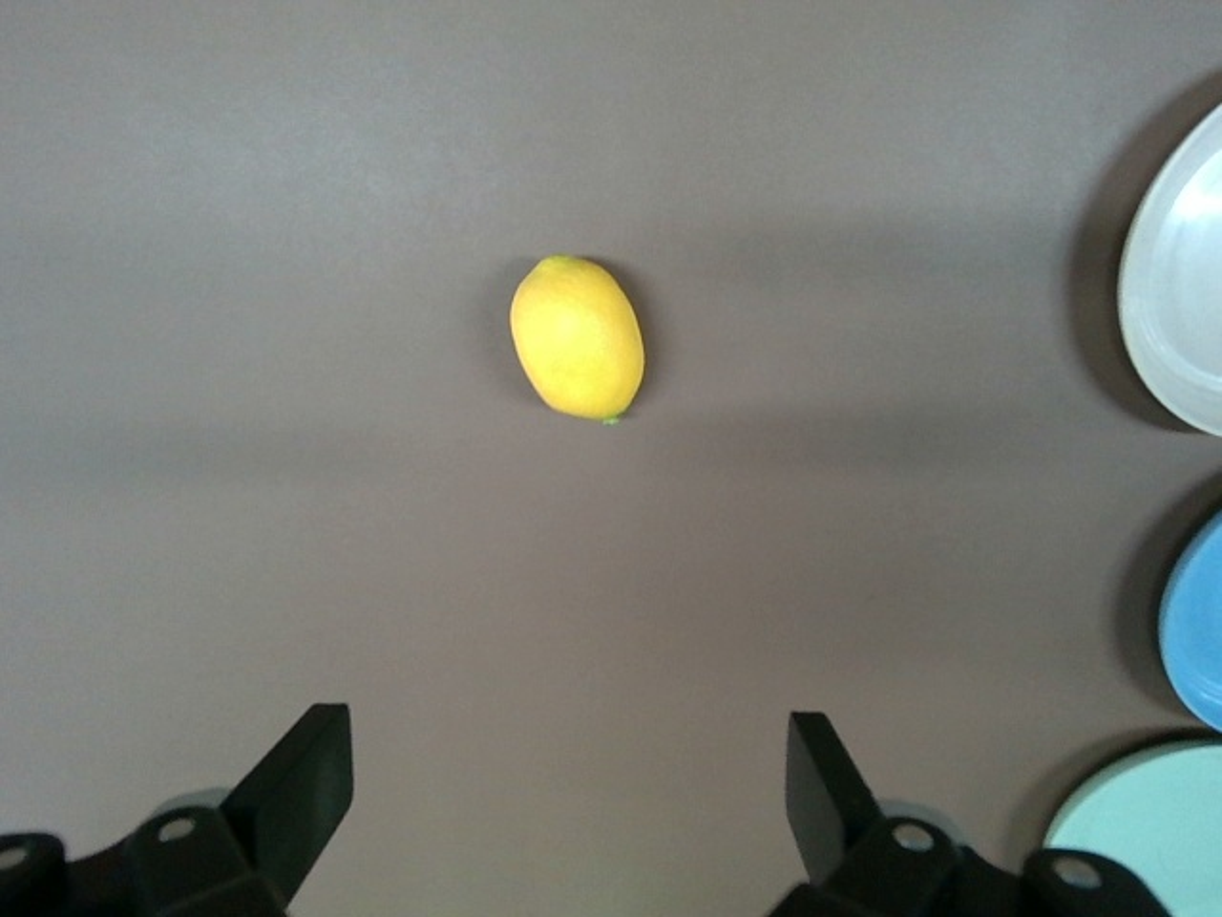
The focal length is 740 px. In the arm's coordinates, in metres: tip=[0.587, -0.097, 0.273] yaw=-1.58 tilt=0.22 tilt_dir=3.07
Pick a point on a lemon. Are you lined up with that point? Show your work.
Lemon: pixel (575, 325)
Going straight down, the gripper lands at: (604, 430)
Offset right in the picture ≈ -0.011 m
Offset up in the picture ≈ 0.067 m
Picture right, in the arm's axes = (cos(yaw), sin(yaw)) = (cos(-1.58), sin(-1.58)) = (-0.009, -1.000)
Picture up, in the arm's axes = (-sin(yaw), cos(yaw)) = (1.000, -0.009)
Move = offset right · picture right + offset up · picture up = -0.011 · (-0.009, -1.000) + 0.067 · (1.000, -0.009) = (0.067, 0.010) m
Goal = tip + move = (0.587, -0.097) + (0.067, 0.010) = (0.654, -0.087) m
Distance to move = √(0.067² + 0.010²) = 0.068 m
Lined up (within 0.02 m)? 0.068 ≥ 0.02, so no
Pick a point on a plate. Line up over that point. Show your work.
Plate: pixel (1173, 247)
Going straight down, the gripper lands at: (604, 430)
Offset right in the picture ≈ 0.301 m
Offset up in the picture ≈ 0.099 m
Picture right, in the arm's axes = (cos(yaw), sin(yaw)) = (cos(-1.58), sin(-1.58)) = (-0.009, -1.000)
Picture up, in the arm's axes = (-sin(yaw), cos(yaw)) = (1.000, -0.009)
Move = offset right · picture right + offset up · picture up = 0.301 · (-0.009, -1.000) + 0.099 · (1.000, -0.009) = (0.096, -0.302) m
Goal = tip + move = (0.587, -0.097) + (0.096, -0.302) = (0.683, -0.399) m
Distance to move = √(0.096² + (-0.302)²) = 0.317 m
Lined up to begin with (within 0.02 m)? 0.317 ≥ 0.02, so no
